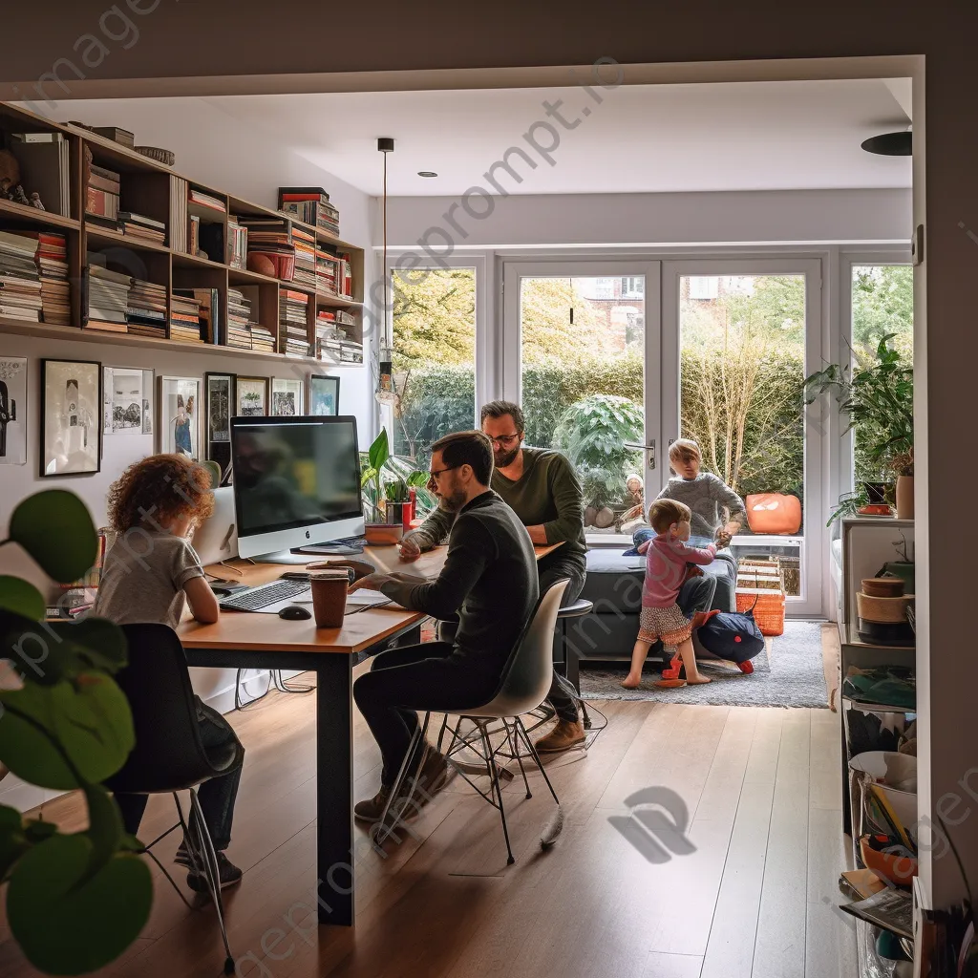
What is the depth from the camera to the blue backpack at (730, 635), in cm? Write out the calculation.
Opposite edges: (697, 637), (763, 637)
Physical size parallel to the image plane ≈ 33.6 cm
Apparent size = 763 − 697 = 66 px
Focal length ≈ 1120 px
Depth = focal length × physical size / apparent size = 1120 × 33.6 / 66 = 570.2 cm
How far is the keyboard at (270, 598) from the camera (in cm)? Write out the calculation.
Opposite edges: (222, 610), (308, 582)
Physical size parallel to the image plane ≈ 27.2 cm
Apparent size = √((308 − 222)² + (610 − 582)²) = 90 px
Depth = focal length × physical size / apparent size = 1120 × 27.2 / 90 = 338.5 cm
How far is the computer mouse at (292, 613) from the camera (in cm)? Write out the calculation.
Opposite edges: (278, 612), (310, 612)
Physical size parallel to the image plane ≈ 9.1 cm
Apparent size = 310 − 278 = 32 px
Depth = focal length × physical size / apparent size = 1120 × 9.1 / 32 = 318.5 cm
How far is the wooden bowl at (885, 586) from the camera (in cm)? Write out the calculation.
Opposite edges: (860, 587), (904, 587)
Physical size parallel to the image plane ≈ 13.0 cm
Apparent size = 904 − 860 = 44 px
Depth = focal length × physical size / apparent size = 1120 × 13.0 / 44 = 330.9 cm
